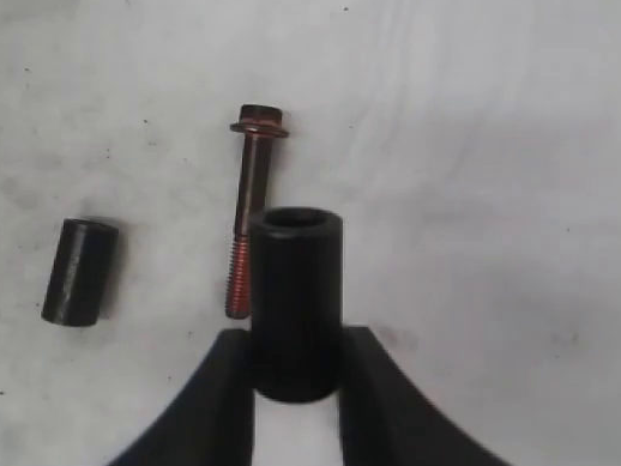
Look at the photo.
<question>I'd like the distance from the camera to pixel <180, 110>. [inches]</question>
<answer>The depth is 8.1 in.</answer>
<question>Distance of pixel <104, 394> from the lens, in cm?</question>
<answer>20.6 cm from the camera.</answer>
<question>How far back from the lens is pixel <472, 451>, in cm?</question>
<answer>Close to 7.7 cm.</answer>
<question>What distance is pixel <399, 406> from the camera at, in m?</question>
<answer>It's roughly 0.087 m from the lens.</answer>
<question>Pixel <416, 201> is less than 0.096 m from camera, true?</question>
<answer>no</answer>
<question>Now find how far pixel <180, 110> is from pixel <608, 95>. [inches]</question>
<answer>I get 6.2 in.</answer>
